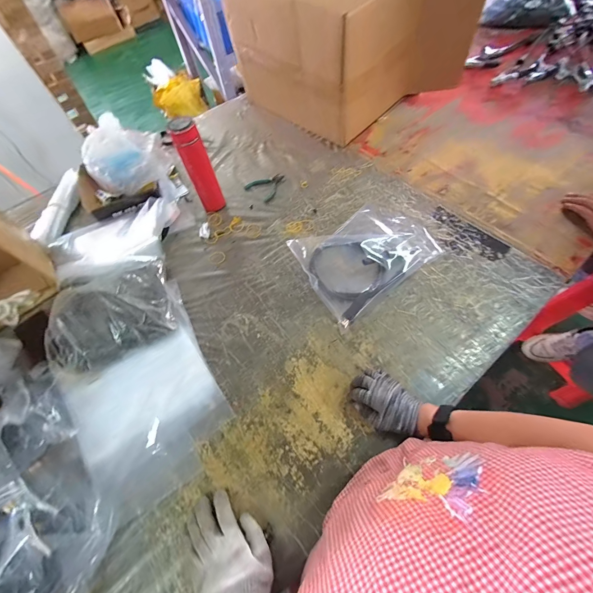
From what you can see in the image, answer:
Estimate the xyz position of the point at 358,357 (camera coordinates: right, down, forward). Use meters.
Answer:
(0.124, 0.122, 0.580)

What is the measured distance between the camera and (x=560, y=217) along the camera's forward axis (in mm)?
723

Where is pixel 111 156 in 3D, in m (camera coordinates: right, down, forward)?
(-0.488, -0.370, 0.763)

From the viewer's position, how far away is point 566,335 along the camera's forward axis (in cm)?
100.2

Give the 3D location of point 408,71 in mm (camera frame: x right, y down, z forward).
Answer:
(382, -768, 980)

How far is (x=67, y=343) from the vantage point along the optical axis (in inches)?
23.24

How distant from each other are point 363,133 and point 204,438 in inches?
39.84

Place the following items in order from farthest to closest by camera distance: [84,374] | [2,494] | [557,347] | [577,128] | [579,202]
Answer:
[557,347] → [577,128] → [579,202] → [84,374] → [2,494]

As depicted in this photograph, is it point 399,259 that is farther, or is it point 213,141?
point 213,141

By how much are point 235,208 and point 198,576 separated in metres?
0.767

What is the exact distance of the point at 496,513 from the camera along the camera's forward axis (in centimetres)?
20.1

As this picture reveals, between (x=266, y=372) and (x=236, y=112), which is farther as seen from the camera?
(x=236, y=112)

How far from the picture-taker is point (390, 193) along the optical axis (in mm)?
809

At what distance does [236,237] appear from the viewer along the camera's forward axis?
0.767 meters

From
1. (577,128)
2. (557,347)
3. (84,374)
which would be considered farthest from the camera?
(557,347)

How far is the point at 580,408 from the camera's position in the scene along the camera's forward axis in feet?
3.725

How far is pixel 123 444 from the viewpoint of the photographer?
0.525 meters

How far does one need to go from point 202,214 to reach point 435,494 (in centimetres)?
80.4

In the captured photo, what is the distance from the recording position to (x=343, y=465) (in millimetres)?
490

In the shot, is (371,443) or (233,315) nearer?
(371,443)

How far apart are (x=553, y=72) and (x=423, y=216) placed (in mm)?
1004

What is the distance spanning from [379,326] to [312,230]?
0.310m

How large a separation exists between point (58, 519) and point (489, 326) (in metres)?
0.831
